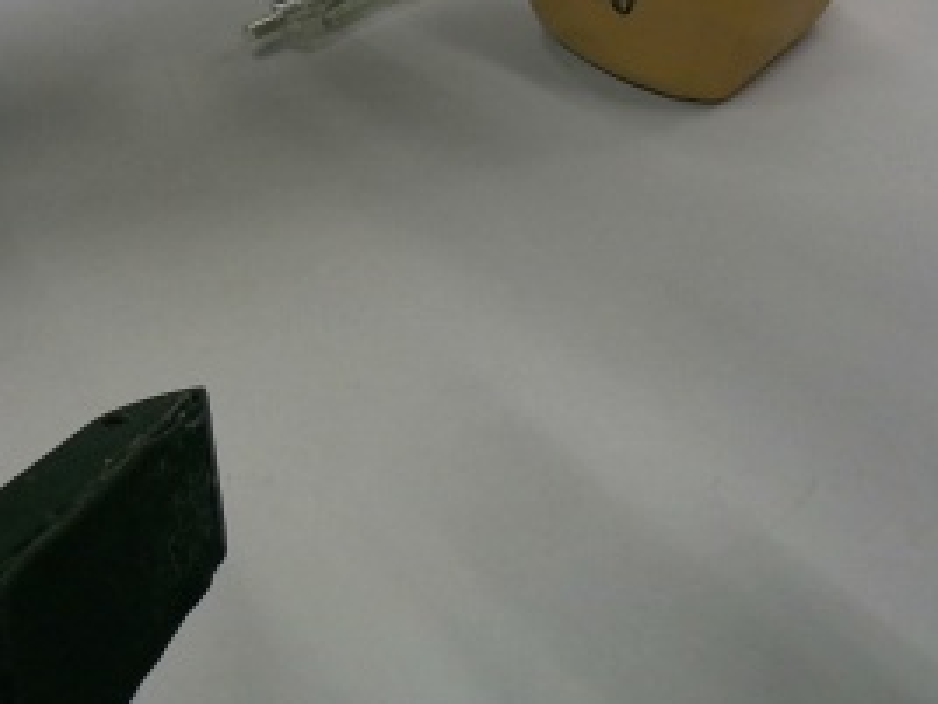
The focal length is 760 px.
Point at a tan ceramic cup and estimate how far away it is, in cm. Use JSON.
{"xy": [680, 12], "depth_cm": 17.8}
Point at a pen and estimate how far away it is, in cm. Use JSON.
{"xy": [341, 1], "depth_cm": 24.1}
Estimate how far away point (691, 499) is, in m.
0.142
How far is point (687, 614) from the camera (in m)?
0.130
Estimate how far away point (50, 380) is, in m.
0.179
